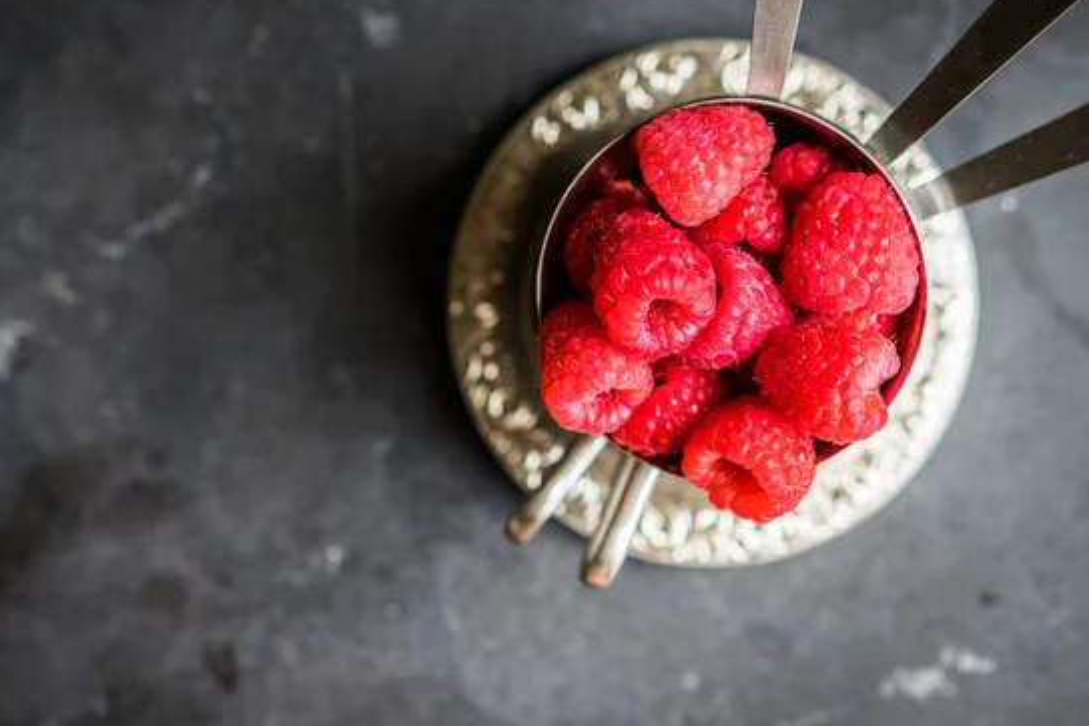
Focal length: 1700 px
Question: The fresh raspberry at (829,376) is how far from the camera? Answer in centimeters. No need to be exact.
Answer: 29 cm

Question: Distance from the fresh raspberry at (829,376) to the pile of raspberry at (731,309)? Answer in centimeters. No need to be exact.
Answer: 2 cm

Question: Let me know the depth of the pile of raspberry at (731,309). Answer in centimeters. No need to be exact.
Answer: 30 cm

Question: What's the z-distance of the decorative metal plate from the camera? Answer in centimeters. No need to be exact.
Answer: 37 cm

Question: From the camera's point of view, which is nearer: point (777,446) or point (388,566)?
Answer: point (777,446)

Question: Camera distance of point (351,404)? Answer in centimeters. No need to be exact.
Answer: 39 cm

